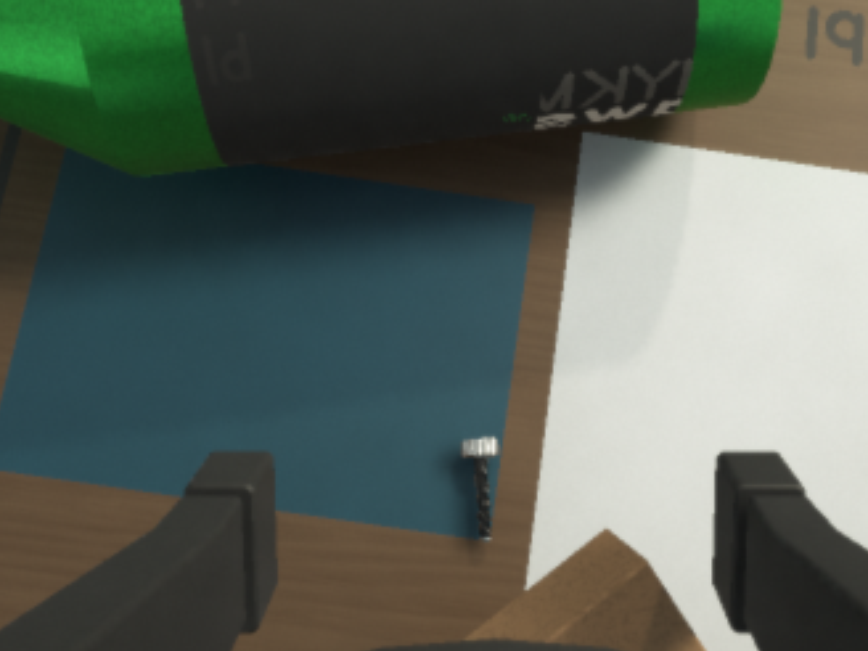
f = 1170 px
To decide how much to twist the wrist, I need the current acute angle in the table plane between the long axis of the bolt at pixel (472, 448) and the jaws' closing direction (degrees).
86 degrees.
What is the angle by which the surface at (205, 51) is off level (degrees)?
46 degrees.
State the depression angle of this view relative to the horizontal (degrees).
78 degrees.
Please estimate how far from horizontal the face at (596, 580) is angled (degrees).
65 degrees.
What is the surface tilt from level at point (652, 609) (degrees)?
24 degrees.
